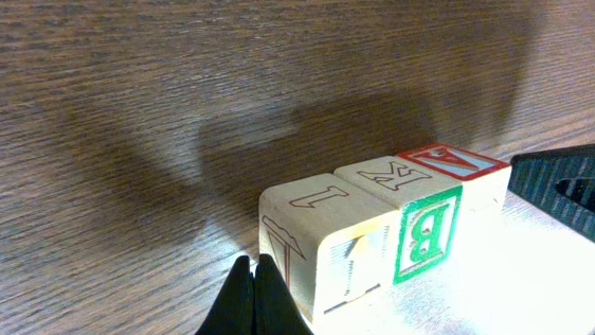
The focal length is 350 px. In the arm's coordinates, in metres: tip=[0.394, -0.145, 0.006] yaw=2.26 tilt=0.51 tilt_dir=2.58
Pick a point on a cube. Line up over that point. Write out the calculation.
Cube: at (327, 225)
Where the gripper would land: (229, 242)
Offset right in the image ≈ 0.018 m
Offset up in the image ≈ 0.015 m
Image right, in the arm's axes = (cos(yaw), sin(yaw)) = (cos(2.26), sin(2.26)) = (-0.636, 0.772)
Image up, in the arm's axes = (-sin(yaw), cos(yaw)) = (-0.772, -0.636)
Move = offset right × image right + offset up × image up = 0.018 × (-0.636, 0.772) + 0.015 × (-0.772, -0.636) = (-0.023, 0.004) m
Target = tip + move = (0.394, -0.145) + (-0.023, 0.004) = (0.371, -0.141) m
Distance to move = √((-0.023)² + 0.004²) = 0.023 m
Lined up already (within 0.02 m)? 0.023 ≥ 0.02, so no
